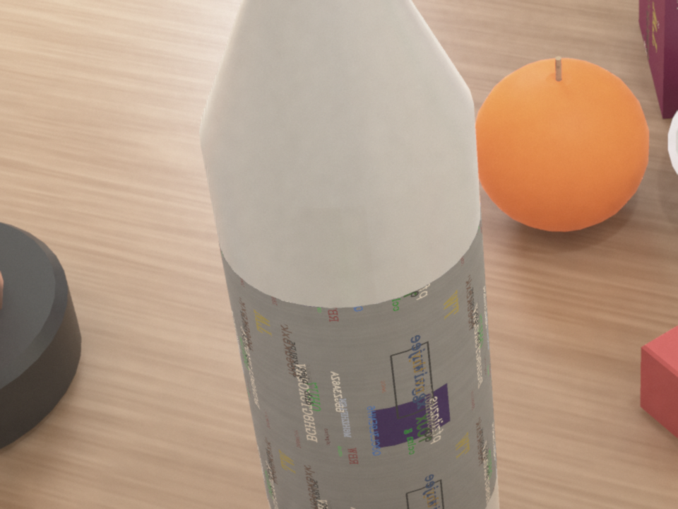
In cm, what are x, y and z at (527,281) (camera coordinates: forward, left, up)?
(72.1, -7.4, -1.1)

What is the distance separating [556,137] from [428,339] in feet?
0.66

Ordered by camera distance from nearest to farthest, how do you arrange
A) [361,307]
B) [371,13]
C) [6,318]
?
[371,13] < [361,307] < [6,318]

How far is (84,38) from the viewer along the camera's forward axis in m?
0.88

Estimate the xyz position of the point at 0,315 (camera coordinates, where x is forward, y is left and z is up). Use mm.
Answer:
(684, 126, -23)

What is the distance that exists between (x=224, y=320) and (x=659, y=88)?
217mm

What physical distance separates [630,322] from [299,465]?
0.19 meters

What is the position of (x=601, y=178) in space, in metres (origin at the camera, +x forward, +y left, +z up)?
(0.702, -0.100, 0.029)

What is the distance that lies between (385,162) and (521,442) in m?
0.21

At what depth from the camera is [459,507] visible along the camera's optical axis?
0.57 meters

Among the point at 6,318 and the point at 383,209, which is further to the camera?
the point at 6,318

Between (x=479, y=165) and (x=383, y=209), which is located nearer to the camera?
(x=383, y=209)

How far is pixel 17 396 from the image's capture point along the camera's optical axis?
2.195 ft

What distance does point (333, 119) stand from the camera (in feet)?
1.54

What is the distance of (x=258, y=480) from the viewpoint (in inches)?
25.89

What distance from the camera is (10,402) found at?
668 millimetres

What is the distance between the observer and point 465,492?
0.57 m

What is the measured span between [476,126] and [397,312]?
23.3 cm

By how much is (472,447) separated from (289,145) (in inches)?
5.28

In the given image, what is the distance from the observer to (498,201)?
2.375 feet

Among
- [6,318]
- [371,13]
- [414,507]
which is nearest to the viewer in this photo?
[371,13]

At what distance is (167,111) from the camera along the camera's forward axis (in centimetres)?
82.8
